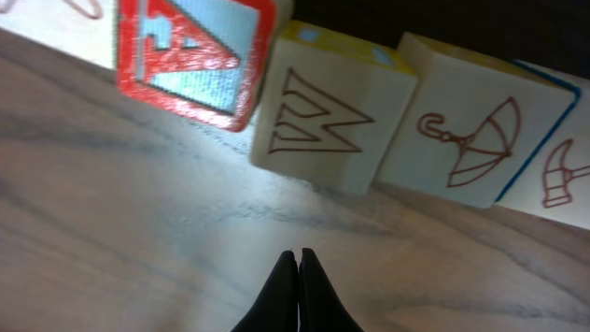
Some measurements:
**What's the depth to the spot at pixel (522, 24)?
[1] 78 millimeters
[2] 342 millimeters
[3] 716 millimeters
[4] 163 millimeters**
[1] 78 millimeters

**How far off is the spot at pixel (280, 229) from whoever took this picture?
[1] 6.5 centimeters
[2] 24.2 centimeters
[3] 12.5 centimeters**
[3] 12.5 centimeters

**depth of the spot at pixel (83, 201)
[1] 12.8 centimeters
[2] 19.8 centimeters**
[1] 12.8 centimeters

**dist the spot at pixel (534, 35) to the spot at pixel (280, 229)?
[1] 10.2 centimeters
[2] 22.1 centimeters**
[1] 10.2 centimeters

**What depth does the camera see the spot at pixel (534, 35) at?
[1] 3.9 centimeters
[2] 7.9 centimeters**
[2] 7.9 centimeters

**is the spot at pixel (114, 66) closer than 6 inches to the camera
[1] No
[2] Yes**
[2] Yes

